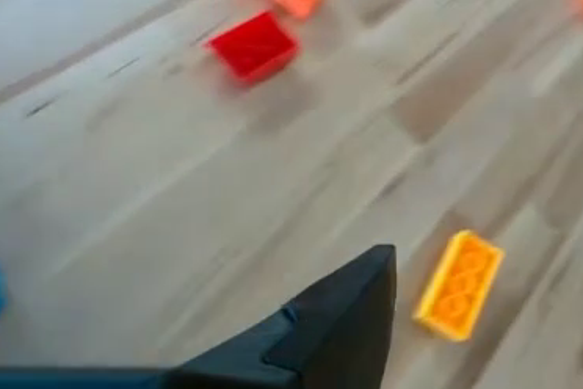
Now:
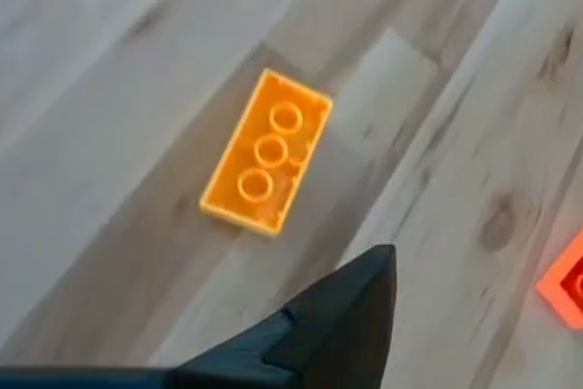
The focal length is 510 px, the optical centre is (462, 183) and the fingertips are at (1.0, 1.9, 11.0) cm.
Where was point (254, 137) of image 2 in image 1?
[453, 274]
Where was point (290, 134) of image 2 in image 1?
[473, 273]
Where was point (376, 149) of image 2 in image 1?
[515, 287]
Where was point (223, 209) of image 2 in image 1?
[435, 320]
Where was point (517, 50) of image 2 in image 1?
out of view
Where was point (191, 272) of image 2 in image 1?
[402, 362]
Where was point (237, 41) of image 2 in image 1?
[439, 205]
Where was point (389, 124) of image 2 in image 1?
[524, 270]
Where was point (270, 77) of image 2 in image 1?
[465, 235]
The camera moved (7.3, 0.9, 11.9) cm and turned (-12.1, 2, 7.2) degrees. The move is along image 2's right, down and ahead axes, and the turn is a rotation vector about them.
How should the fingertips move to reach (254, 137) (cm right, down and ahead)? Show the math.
In image 1: (453, 274)
Lens distortion: small
Corrected for the turn = (453, 274) rotated by (12.1, -2, -7.2) degrees = (440, 167)
Parallax in x = 440 - 254 = 186 px
Pixels from centre = 440 - 462 = -22 px
Depth = (focal length * move right - pixels from centre * move ahead) / parallax = (510 * 7.3 - (-22) * 11.9) / 186 = (3723 - (-261.8)) / 186 = 3984.8 / 186 = 21.4 cm
Right of the camera = (x - centre x) * depth / focal length = (254 - 462) * 21.4 / 510 = -8.7 cm
Down from the camera = (y - centre y) * depth / focal length = (137 - 183) * 21.4 / 510 = -1.9 cm
From the fingertips = (right, down, depth) - fingertips = (-8.7, -1.9, 21.4) - (1.0, 1.9, 11.0) = (-9.7, -3.8, 10.4) cm
Would closing now pinch that exact spot? no
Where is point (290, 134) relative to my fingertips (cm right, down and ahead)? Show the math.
In image 1: (473, 273)
Lens distortion: small
Corrected for the turn = (473, 273) rotated by (12.1, -2, -7.2) degrees = (459, 164)
Parallax in x = 459 - 290 = 169 px
Pixels from centre = 459 - 462 = -3 px
Depth = (focal length * move right - pixels from centre * move ahead) / parallax = (510 * 7.3 - (-3) * 11.9) / 169 = (3723 - (-35.7)) / 169 = 3758.7 / 169 = 22.2 cm
Right of the camera = (x - centre x) * depth / focal length = (290 - 462) * 22.2 / 510 = -7.5 cm
Down from the camera = (y - centre y) * depth / focal length = (134 - 183) * 22.2 / 510 = -2.1 cm
From the fingertips = (right, down, depth) - fingertips = (-7.5, -2.1, 22.2) - (1.0, 1.9, 11.0) = (-8.5, -4.0, 11.2) cm
Would closing now pinch that exact spot? no
